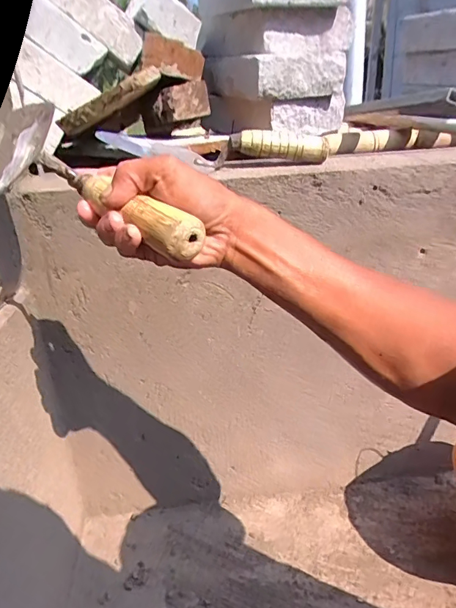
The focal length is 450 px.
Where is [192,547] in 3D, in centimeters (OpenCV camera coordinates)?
(-5.4, 36.8, 67.5)

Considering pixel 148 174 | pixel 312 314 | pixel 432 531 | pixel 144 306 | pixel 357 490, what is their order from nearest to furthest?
pixel 148 174, pixel 312 314, pixel 144 306, pixel 432 531, pixel 357 490

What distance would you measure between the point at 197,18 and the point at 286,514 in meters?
0.869

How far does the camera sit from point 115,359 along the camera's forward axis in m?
0.623

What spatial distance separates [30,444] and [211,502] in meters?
0.345

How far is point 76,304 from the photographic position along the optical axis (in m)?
0.581

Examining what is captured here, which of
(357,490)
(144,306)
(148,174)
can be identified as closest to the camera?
(148,174)

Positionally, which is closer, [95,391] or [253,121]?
[95,391]

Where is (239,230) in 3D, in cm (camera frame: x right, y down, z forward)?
(0.8, -5.2, 32.0)

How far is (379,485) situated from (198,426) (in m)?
0.343

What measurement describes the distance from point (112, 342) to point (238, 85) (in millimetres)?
512

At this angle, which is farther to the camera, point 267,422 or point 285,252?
point 267,422

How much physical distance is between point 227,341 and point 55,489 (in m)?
0.299

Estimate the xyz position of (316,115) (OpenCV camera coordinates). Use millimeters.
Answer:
(164, -349, 828)

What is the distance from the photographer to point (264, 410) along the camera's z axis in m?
0.701

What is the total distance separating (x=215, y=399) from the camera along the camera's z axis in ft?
2.214

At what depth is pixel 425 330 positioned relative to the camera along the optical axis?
0.312 m

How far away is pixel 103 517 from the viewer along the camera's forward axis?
715mm

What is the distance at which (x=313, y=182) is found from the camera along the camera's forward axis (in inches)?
22.35

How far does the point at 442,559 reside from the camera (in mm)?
646

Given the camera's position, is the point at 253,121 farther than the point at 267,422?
Yes

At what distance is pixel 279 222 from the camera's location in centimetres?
33.0

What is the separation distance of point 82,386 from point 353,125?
77.5cm
